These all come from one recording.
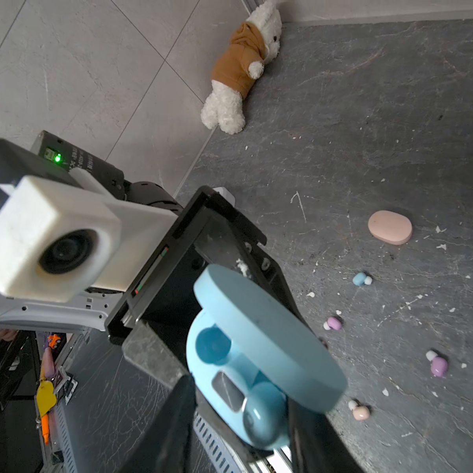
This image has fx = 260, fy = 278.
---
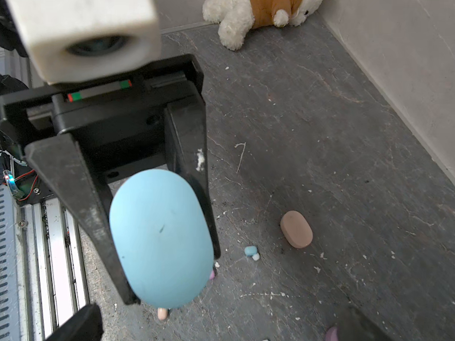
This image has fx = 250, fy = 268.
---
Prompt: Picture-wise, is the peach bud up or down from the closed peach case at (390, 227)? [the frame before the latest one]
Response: down

